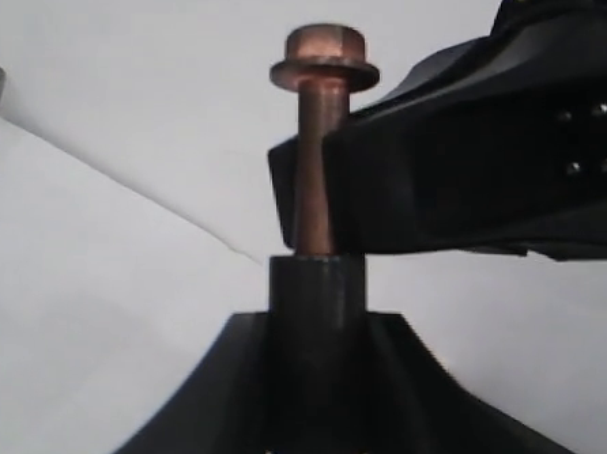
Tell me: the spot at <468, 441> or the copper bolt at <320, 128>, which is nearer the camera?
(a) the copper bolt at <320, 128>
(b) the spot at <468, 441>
b
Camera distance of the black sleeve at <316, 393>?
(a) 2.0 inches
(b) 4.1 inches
b
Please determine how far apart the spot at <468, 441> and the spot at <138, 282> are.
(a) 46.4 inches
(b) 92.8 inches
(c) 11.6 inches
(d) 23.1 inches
d
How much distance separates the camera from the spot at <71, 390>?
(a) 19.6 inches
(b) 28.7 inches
a
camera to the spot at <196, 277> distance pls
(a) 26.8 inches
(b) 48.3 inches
a
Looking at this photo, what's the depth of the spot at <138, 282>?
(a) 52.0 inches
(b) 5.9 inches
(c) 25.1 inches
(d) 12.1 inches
c
